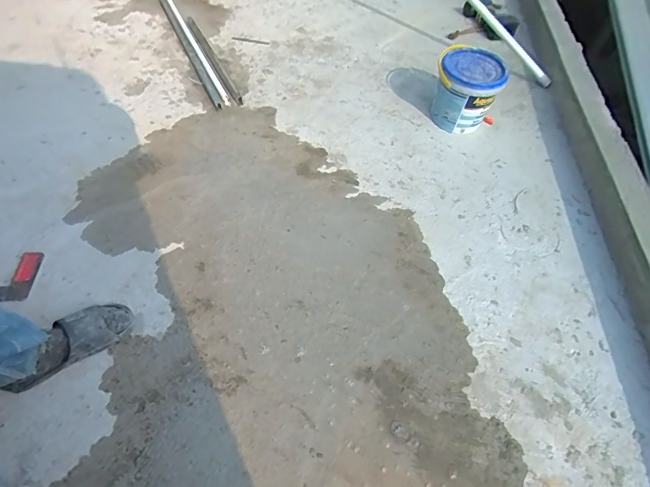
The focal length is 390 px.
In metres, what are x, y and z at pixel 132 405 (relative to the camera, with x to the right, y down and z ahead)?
(-0.380, 0.319, 0.767)

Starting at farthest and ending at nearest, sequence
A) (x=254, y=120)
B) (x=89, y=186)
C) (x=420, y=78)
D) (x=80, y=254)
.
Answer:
(x=420, y=78) > (x=254, y=120) > (x=89, y=186) > (x=80, y=254)

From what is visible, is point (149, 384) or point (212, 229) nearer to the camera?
point (149, 384)

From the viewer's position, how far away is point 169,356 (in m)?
0.83

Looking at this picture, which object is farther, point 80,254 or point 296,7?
point 296,7

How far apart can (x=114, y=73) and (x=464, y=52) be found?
119.9 centimetres

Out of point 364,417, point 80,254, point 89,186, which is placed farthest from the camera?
point 89,186

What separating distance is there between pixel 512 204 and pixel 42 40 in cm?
178.5

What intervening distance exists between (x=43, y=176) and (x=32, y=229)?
7.40 inches

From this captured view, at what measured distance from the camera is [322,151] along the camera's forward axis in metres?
1.22

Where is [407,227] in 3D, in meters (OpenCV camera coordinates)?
(0.224, -0.043, 1.056)

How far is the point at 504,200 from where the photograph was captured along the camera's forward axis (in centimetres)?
110.9

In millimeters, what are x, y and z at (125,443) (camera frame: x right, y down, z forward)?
(-373, 374, 728)

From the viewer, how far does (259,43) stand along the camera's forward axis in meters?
1.54

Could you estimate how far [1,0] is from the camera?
5.271 ft

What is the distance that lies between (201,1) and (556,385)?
193.0cm

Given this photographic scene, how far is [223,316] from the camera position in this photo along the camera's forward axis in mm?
890

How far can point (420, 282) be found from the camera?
0.96 meters

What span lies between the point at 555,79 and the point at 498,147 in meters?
0.39

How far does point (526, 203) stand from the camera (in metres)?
1.11

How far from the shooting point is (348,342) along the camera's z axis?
872 mm

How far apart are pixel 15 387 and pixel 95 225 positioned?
0.42 m

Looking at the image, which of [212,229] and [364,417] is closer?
[364,417]
